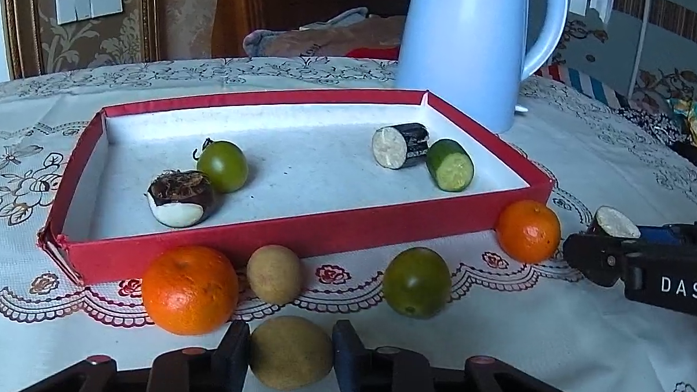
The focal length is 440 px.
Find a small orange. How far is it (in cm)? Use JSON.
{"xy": [528, 230], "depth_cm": 23.5}
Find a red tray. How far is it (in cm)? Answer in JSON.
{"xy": [294, 237], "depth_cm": 22.7}
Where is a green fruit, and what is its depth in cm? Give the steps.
Location: (417, 282)
Edges: (416, 247), (416, 318)
Span in pixels = 318 − 247 = 71 px
Real span ≈ 3.4 cm
Depth = focal length × real span / span in pixels = 440 × 3.4 / 71 = 21.1 cm
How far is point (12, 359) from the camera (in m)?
0.17
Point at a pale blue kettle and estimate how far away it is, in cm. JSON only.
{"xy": [474, 32], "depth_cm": 39.1}
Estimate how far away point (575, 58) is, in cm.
278.6
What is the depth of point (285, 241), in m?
0.23
